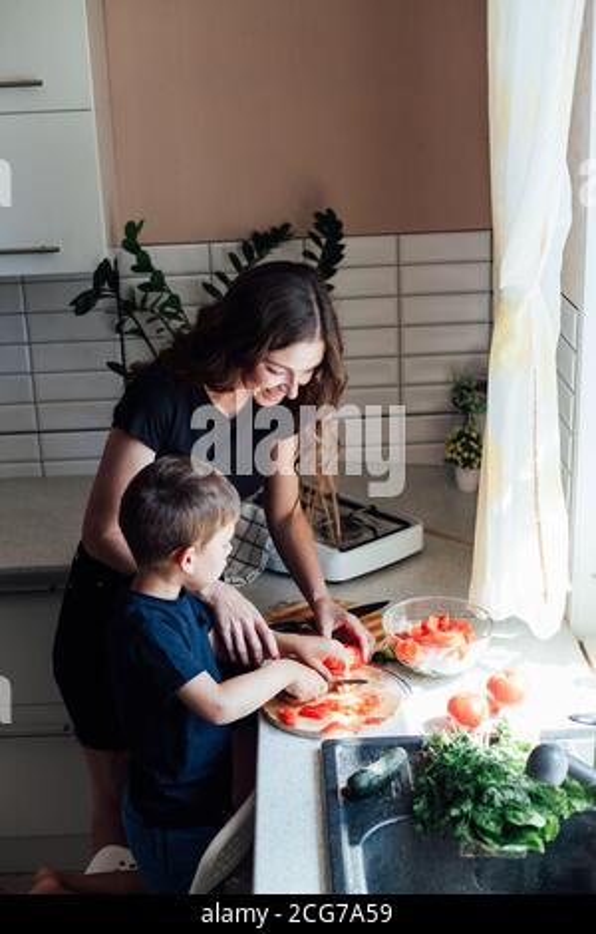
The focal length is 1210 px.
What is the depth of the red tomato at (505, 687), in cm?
176.5
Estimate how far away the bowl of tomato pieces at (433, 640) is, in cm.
190.7
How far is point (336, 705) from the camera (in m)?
1.78
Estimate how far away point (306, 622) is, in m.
2.08
